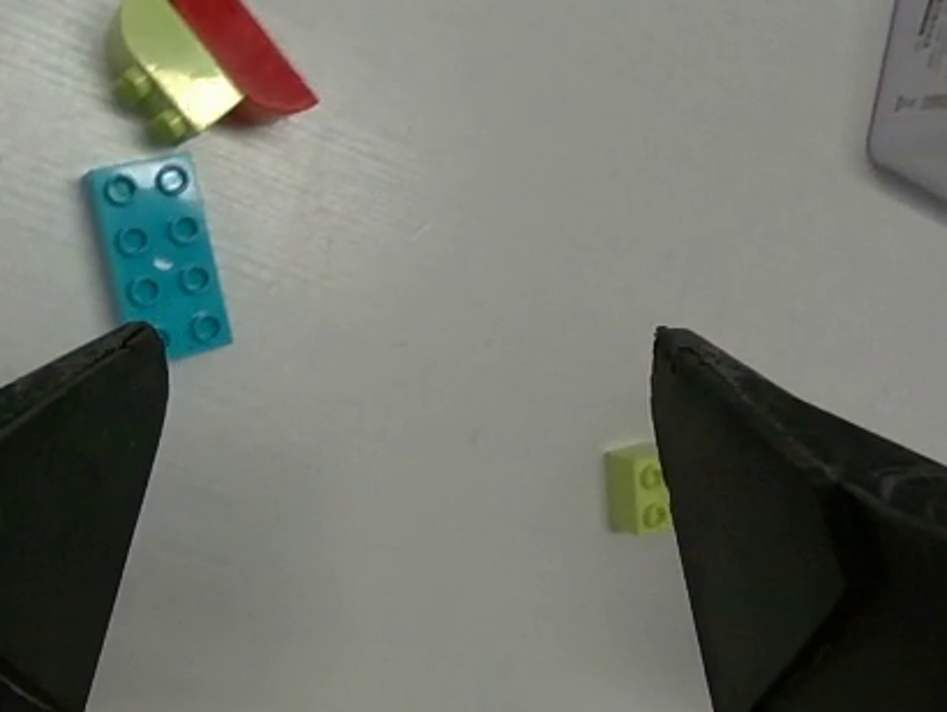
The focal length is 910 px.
Q1. From the camera's perspective, should a hand pushing the flat cyan brick at (160,255) sideways away from the gripper start on its left or right side?
A1. right

Q2. If you had to nudge the flat cyan brick at (160,255) into the gripper's reach, which direction, right or left, in the camera frame would you nudge it?
A2. right

